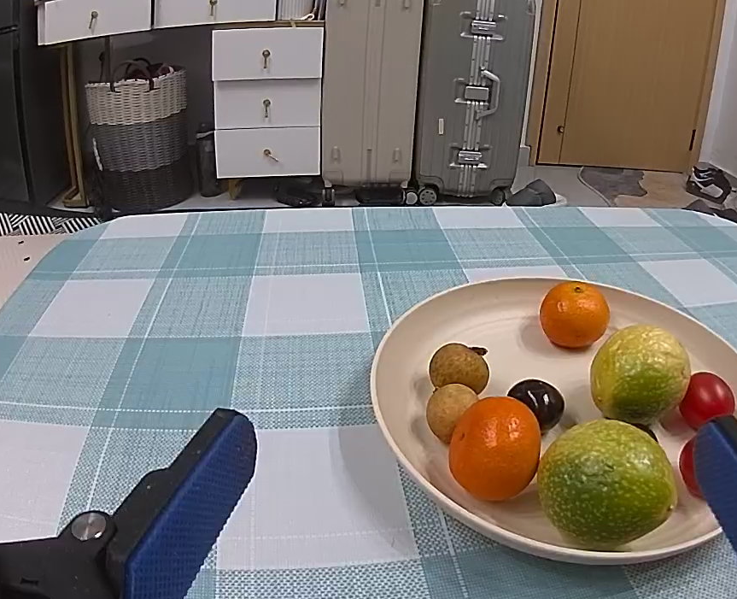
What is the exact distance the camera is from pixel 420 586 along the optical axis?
0.563 feet

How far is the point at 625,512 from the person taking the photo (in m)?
0.149

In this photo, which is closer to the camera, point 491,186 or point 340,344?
point 340,344

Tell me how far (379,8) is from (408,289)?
1.339m

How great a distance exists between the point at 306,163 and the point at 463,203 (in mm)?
535

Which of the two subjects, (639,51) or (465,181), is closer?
(465,181)

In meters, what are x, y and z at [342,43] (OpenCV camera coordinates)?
(-0.105, -0.758, 1.444)

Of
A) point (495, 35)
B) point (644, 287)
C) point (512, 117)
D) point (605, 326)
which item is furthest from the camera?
point (512, 117)

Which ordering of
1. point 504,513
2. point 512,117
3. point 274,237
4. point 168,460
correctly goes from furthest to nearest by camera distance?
1. point 512,117
2. point 274,237
3. point 168,460
4. point 504,513

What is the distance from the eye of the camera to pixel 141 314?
1.064 feet

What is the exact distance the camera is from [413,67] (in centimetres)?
149.8

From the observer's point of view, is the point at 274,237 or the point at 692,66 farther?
the point at 692,66

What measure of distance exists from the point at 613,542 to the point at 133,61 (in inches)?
82.95

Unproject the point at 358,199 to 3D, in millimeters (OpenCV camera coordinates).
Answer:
(-37, -322, 1688)

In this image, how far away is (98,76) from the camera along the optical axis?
1.674 metres

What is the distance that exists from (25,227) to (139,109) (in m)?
0.601

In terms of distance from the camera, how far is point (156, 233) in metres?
0.429

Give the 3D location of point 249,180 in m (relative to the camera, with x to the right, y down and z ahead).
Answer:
(-0.417, -0.397, 1.748)

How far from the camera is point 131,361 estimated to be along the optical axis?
282mm

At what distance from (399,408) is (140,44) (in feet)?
6.599

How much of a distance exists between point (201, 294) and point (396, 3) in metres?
1.367

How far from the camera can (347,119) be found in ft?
5.165

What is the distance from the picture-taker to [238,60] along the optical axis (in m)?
1.443
